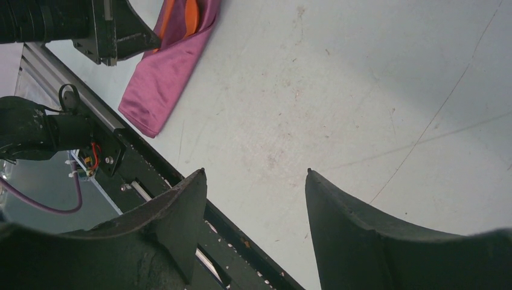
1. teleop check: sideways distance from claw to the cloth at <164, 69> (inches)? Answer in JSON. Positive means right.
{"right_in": -5.0}
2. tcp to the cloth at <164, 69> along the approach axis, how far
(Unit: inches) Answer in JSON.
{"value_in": 8.8}
